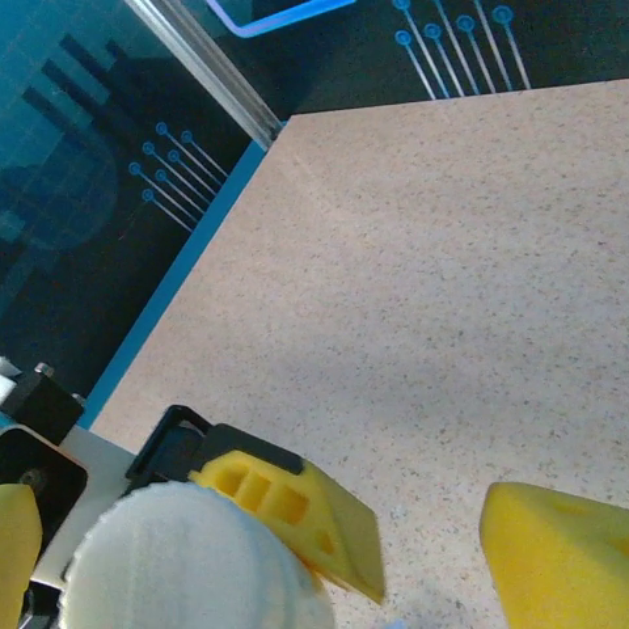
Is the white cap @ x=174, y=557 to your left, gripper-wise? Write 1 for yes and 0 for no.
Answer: 1
